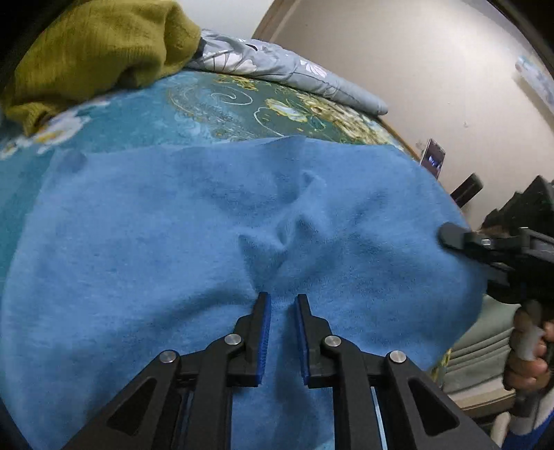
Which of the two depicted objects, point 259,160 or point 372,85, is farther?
point 372,85

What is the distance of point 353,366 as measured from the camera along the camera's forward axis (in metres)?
0.063

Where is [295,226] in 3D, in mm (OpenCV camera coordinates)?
(10, -11, 138)

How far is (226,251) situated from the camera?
0.397 feet

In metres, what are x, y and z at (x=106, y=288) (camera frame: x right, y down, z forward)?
(-0.090, 0.023, 0.081)

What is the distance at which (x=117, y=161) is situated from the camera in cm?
11.0

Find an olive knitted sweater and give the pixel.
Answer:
(97, 52)

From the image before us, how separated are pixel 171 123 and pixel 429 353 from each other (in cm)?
31.8

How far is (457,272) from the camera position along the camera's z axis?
11.7 cm

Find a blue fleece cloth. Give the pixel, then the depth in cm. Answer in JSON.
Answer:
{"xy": [166, 242], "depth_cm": 10.9}

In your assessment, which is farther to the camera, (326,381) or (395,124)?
(395,124)

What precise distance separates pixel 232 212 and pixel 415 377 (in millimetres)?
134

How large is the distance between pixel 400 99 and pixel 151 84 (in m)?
2.125

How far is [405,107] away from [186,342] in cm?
224.7

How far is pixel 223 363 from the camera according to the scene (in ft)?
0.210

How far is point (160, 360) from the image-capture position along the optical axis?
0.063 meters

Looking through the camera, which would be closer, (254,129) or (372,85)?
(254,129)

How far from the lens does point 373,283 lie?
0.125m

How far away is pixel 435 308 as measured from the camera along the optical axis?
0.114 meters
